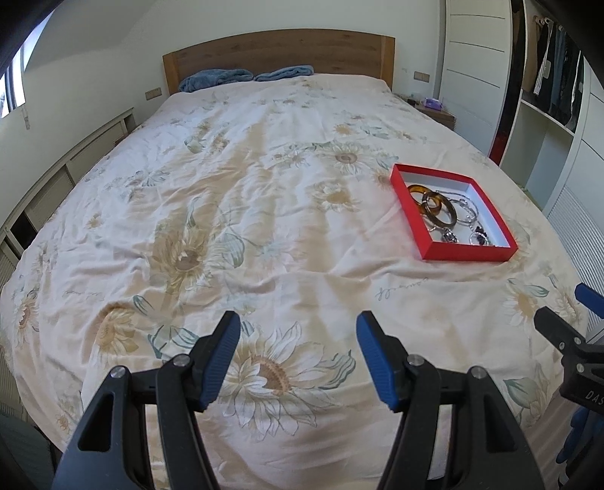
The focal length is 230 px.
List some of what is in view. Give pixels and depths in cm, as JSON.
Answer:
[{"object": "red tray", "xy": [466, 251], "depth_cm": 27.3}, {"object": "bed", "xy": [264, 195], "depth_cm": 40.1}]

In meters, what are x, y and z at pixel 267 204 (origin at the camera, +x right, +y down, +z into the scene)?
(-0.053, -0.085, 0.385)

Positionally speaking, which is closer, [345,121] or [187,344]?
[187,344]

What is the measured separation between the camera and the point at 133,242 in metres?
0.300

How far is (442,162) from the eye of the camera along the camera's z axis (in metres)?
0.472

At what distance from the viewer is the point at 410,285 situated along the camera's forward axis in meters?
0.265

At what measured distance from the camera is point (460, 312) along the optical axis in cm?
22.5

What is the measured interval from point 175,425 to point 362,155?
548mm

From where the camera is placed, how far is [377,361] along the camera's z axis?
3.32 inches

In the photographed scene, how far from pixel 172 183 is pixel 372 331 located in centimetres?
49.2

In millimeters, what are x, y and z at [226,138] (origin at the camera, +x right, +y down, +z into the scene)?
(-212, -337, 595)

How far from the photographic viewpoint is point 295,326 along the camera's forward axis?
0.223 m

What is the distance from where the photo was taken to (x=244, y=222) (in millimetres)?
357

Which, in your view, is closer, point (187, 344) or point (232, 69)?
point (187, 344)

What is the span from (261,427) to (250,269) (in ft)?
0.625

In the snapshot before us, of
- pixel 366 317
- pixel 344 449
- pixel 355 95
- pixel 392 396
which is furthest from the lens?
pixel 355 95

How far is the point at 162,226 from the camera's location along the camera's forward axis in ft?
1.066

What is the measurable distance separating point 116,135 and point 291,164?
6.322 feet
